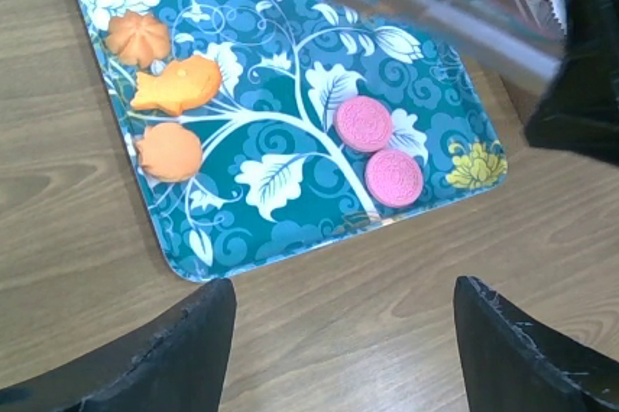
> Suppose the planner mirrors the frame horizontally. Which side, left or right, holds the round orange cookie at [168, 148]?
right
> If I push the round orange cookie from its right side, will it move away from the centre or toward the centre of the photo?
away from the centre
